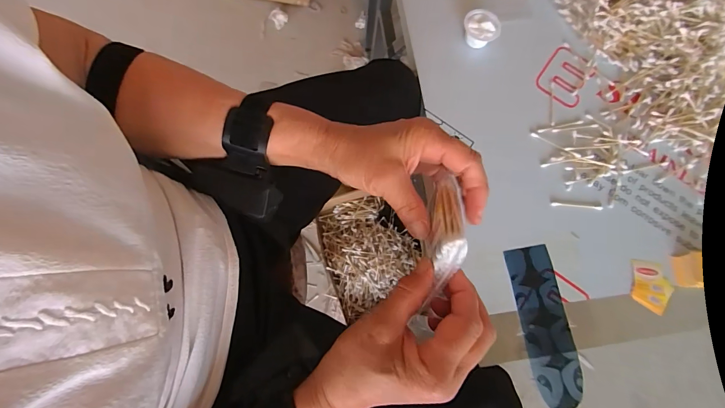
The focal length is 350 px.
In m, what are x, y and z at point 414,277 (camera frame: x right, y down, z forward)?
(0.035, 0.050, 0.243)

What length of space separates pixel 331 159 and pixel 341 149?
1.1cm

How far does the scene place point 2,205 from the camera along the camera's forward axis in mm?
143

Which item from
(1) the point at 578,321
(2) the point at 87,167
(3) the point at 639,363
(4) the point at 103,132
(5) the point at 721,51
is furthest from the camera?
(3) the point at 639,363

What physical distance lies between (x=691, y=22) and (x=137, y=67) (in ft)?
2.243

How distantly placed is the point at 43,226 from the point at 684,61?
0.726 meters

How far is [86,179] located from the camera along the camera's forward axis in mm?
169

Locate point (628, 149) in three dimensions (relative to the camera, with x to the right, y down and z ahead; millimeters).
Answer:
(375, -77, 500)

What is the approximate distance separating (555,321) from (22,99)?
1.698 ft

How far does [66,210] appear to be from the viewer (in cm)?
16.1

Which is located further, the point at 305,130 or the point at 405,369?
the point at 305,130

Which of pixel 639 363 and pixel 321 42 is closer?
pixel 639 363

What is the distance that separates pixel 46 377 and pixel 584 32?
2.298ft

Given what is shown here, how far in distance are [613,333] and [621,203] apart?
0.173m

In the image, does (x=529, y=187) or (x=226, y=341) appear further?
(x=529, y=187)

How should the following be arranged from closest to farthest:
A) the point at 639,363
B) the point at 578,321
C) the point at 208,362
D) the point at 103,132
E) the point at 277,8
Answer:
the point at 103,132 < the point at 208,362 < the point at 578,321 < the point at 639,363 < the point at 277,8

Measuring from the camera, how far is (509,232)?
18.28 inches

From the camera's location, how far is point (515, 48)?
53.9 centimetres

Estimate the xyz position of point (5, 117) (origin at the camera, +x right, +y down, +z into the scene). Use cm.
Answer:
(-15.0, -3.7, 14.9)

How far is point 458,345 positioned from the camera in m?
0.214

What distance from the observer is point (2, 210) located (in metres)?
0.142

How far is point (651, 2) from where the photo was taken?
0.502 meters

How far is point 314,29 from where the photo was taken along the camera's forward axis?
1060 millimetres
